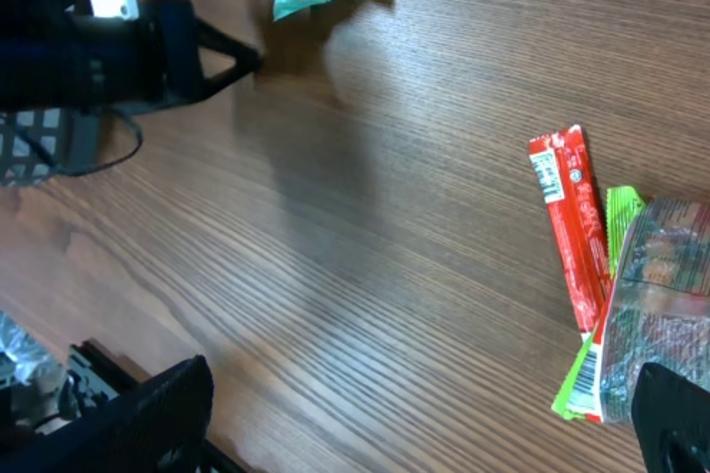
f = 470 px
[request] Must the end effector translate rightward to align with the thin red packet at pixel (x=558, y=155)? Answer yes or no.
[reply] yes
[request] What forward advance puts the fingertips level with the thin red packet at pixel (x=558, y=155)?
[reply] The thin red packet at pixel (x=558, y=155) is 20.9 centimetres ahead.
